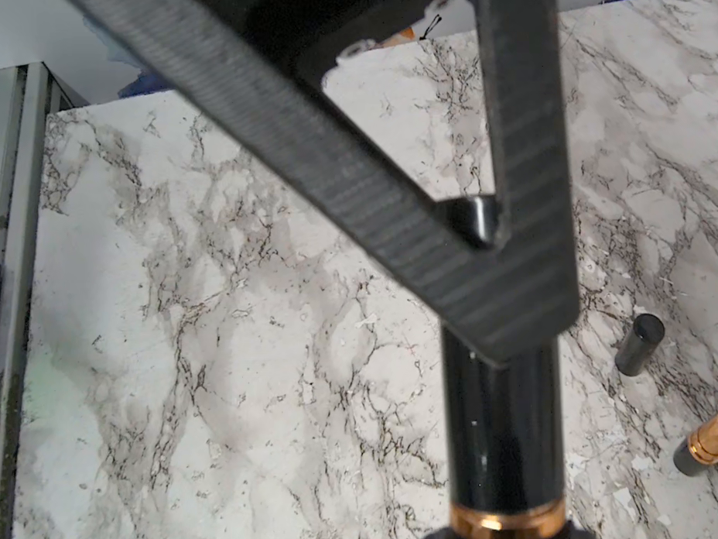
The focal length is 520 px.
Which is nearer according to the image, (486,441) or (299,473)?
(486,441)

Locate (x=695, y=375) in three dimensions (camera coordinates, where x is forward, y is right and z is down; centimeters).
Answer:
(30.3, 22.2, 6.7)

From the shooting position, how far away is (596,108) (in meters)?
0.447

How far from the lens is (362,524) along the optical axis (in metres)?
0.299

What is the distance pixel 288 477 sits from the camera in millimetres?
322

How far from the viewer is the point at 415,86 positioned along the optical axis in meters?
0.491

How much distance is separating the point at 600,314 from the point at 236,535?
0.257m

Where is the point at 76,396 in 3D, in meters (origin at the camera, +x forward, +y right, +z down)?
(0.375, -0.164, 0.072)

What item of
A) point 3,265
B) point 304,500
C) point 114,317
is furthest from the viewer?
point 3,265

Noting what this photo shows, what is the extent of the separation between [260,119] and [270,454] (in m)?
0.296

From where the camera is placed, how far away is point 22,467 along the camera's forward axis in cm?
35.6

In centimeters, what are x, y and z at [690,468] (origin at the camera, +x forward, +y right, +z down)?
(26.5, 19.1, 10.9)

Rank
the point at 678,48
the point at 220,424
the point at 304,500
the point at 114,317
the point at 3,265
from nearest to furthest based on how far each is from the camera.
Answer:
the point at 304,500 → the point at 220,424 → the point at 114,317 → the point at 3,265 → the point at 678,48

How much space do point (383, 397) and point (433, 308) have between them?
0.279 metres

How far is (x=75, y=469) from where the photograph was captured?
34.9 centimetres

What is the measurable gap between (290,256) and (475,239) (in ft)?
1.131

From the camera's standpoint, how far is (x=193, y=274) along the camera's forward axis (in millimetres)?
412

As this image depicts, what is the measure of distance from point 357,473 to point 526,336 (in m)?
0.269

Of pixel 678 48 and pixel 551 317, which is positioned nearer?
pixel 551 317

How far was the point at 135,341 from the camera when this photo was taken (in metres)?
0.389

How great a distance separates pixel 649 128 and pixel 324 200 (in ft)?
1.513

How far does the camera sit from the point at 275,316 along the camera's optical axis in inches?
15.03

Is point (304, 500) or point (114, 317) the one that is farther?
point (114, 317)
